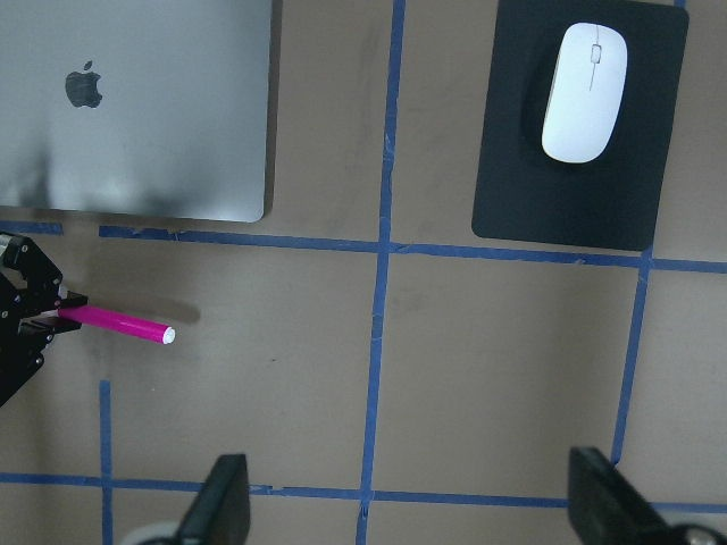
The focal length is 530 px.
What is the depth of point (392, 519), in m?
0.512
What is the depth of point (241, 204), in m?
0.455
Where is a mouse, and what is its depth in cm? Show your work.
Position in the image: (588, 76)
Edge pixels: (570, 162), (601, 25)
Size in pixels = sqrt((601 - 570)^2 + (162 - 25)^2) = 140 px
True size: about 11.2 cm
Depth = focal length * true size / size in pixels = 530 * 11.2 / 140 = 42.4 cm
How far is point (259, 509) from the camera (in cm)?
50.7
